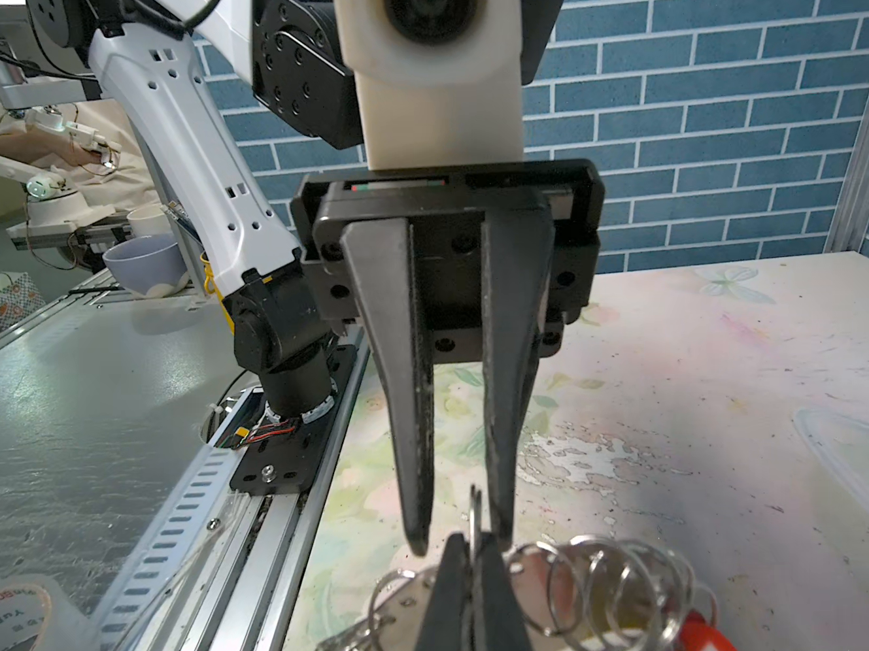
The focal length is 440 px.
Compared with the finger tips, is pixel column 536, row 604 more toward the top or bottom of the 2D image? bottom
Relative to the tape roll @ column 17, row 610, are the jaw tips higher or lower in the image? higher
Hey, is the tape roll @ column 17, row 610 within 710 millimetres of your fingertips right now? yes
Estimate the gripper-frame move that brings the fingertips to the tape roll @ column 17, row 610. left 281 millimetres; down 199 millimetres; forward 108 millimetres
